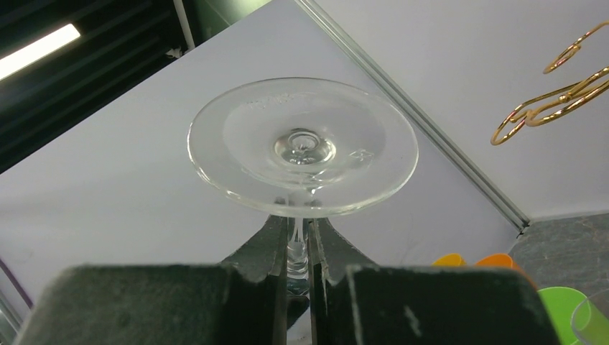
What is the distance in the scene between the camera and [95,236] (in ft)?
2.271

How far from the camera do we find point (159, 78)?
0.802m

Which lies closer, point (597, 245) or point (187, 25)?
point (597, 245)

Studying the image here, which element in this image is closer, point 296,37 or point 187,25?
point 296,37

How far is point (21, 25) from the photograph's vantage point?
1679mm

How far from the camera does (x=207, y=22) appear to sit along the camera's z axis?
219.2 cm

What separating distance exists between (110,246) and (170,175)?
0.203 metres

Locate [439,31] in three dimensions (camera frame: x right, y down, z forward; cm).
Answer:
(29.2, -30.1, 65.7)

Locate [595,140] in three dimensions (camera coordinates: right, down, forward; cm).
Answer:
(53.2, -6.0, 56.0)

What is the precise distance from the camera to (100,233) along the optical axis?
695 mm

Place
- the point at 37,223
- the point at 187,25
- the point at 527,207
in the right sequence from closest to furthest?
the point at 37,223, the point at 527,207, the point at 187,25

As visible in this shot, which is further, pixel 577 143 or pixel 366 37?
pixel 366 37

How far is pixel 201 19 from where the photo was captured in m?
2.233

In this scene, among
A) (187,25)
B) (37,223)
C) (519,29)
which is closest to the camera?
(519,29)

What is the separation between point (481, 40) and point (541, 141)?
24.6 centimetres

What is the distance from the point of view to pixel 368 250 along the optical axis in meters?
0.765

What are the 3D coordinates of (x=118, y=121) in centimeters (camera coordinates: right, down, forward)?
(-45.5, -12.8, 76.2)

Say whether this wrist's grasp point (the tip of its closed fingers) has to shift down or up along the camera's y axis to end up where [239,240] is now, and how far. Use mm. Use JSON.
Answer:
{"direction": "down", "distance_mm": 140}

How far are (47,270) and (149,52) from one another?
218.0cm

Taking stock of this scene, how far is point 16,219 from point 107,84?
2.006 m

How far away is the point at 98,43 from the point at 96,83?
0.317 m

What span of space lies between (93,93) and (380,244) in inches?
96.30

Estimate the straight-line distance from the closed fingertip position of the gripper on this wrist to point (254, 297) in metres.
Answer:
0.109

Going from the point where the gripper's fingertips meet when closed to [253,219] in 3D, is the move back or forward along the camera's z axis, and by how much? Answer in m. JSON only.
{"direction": "forward", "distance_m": 0.596}

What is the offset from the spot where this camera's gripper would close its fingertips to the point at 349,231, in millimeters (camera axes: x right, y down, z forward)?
(117, 126, 620)

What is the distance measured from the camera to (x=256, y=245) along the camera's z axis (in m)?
0.093

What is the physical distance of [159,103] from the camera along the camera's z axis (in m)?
0.786
